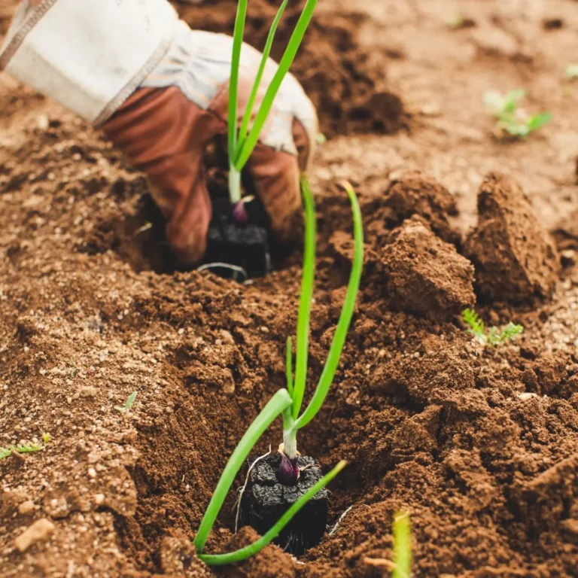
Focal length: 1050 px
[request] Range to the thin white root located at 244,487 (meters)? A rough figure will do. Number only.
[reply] 0.47
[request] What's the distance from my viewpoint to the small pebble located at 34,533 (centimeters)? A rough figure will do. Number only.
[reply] 42
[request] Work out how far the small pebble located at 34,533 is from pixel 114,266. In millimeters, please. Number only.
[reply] 169
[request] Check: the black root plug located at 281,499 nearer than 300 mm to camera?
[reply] no
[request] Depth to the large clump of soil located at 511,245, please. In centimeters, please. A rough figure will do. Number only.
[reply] 54
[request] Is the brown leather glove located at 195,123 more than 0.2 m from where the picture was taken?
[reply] yes
